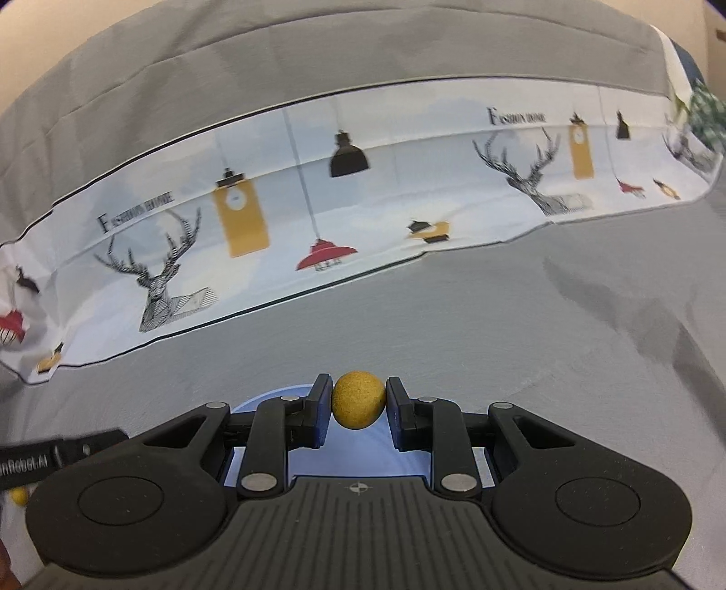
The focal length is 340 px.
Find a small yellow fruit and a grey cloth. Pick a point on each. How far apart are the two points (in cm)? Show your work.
Small yellow fruit: pixel (359, 392), depth: about 12.5 cm
Grey cloth: pixel (182, 66), depth: about 33.4 cm
Difference in the image plane: about 43.5 cm
Depth difference = 33.4 - 12.5 = 20.9 cm
Straight-line distance = sqrt(difference in the image plane^2 + depth difference^2) = sqrt(43.5^2 + 20.9^2) = 48.3 cm
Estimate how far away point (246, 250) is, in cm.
47.0
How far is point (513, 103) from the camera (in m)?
0.449
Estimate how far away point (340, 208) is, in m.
0.484
